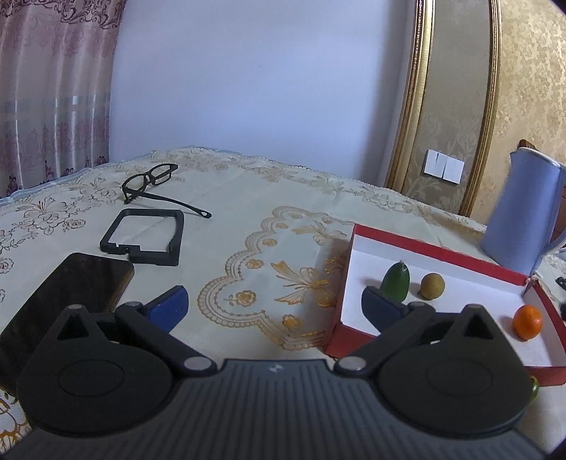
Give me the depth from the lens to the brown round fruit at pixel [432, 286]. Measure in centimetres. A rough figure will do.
24
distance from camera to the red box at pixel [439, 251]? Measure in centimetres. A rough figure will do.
30
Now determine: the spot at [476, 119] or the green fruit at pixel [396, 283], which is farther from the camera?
spot at [476, 119]
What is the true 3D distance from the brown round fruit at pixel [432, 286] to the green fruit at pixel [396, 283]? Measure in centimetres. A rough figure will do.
5
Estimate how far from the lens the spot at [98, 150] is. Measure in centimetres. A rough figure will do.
101
